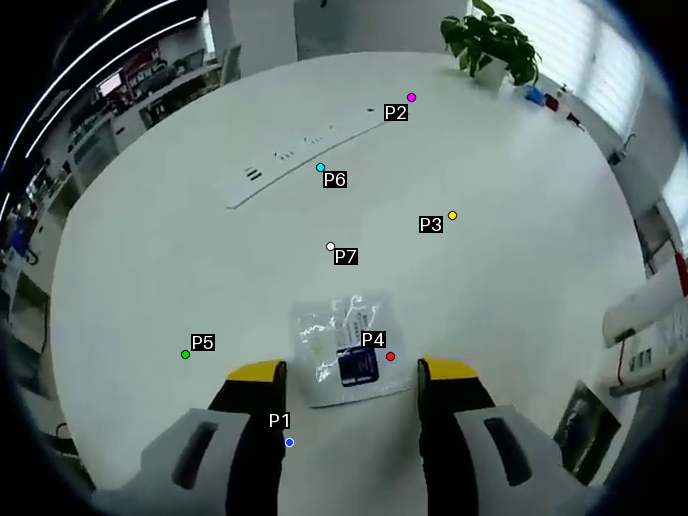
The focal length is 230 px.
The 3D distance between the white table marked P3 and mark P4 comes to 13 cm.
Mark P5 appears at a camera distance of 12 cm.
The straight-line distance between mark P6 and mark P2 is 28 cm.
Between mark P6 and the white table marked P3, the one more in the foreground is the white table marked P3.
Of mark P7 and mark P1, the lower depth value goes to mark P1.
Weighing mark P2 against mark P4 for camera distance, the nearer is mark P4.
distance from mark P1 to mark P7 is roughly 13 cm
